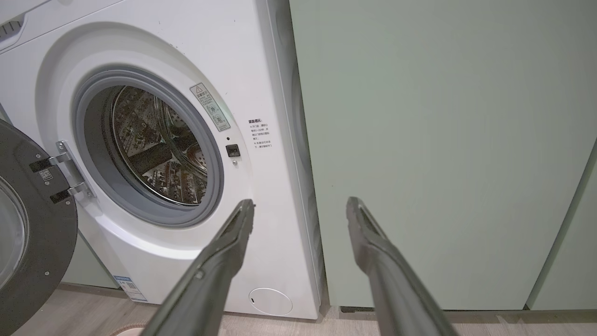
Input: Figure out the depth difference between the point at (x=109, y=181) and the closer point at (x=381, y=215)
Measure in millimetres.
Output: 110 mm farther.
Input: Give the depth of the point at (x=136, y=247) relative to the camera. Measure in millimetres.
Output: That's 552 mm.
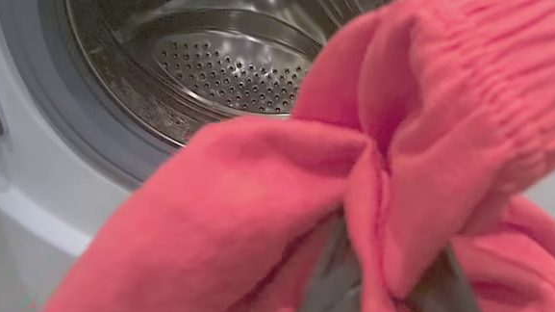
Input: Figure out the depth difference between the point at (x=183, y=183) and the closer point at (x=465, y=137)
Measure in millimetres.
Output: 28 mm farther.
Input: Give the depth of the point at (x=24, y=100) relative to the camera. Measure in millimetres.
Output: That's 417 mm.
